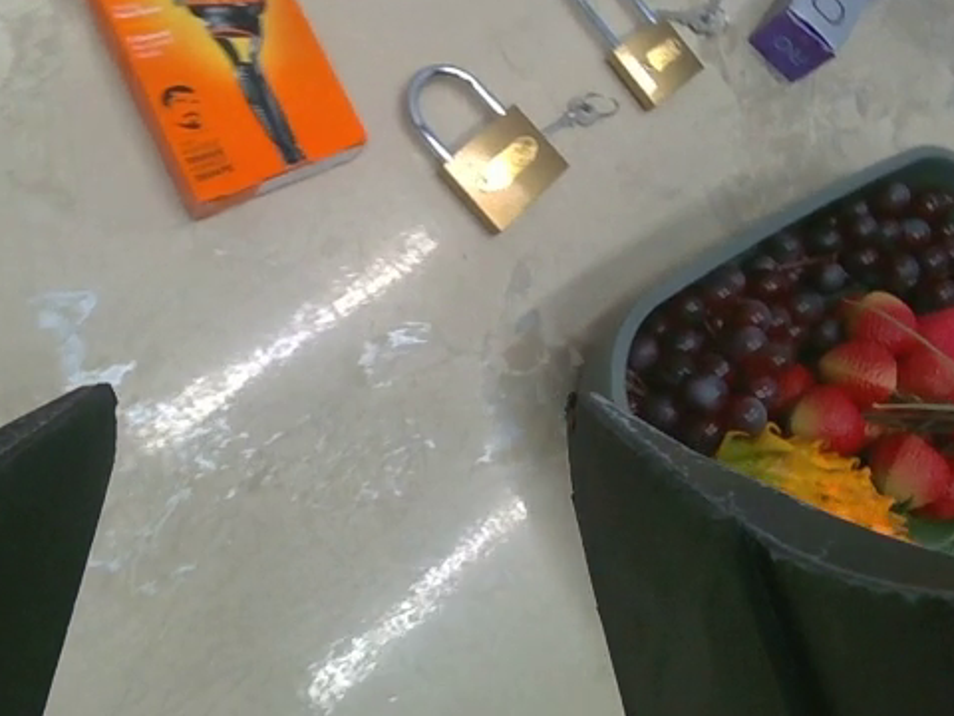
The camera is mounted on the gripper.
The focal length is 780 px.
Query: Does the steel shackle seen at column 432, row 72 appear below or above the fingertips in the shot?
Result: above
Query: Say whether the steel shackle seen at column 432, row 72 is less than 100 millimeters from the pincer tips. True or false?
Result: false
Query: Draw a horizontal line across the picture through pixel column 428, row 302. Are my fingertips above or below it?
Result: below
